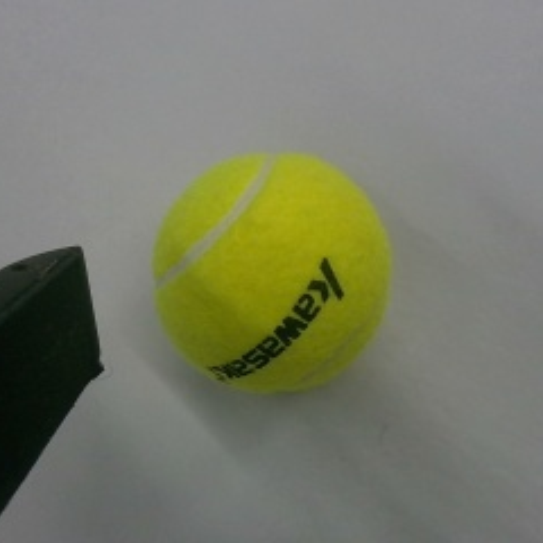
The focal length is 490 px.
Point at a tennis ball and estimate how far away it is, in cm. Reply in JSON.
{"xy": [272, 252], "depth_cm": 10.9}
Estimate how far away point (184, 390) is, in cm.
16.0
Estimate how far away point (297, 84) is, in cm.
20.7
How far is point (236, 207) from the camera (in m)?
0.113
